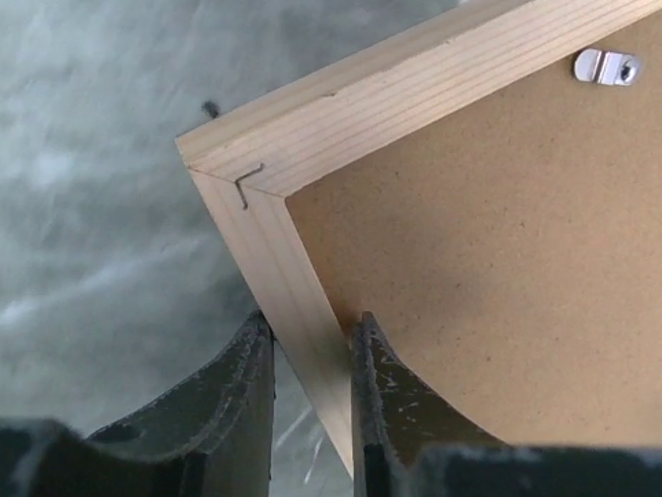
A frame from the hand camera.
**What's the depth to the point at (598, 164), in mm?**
~159 millimeters.

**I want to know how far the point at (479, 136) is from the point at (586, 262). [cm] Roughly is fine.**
~6 centimeters.

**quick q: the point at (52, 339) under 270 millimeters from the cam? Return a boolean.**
True

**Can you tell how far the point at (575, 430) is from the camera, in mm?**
~202 millimeters.

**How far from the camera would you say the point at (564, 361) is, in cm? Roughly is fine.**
~19 centimeters.

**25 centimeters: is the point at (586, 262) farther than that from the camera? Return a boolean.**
False

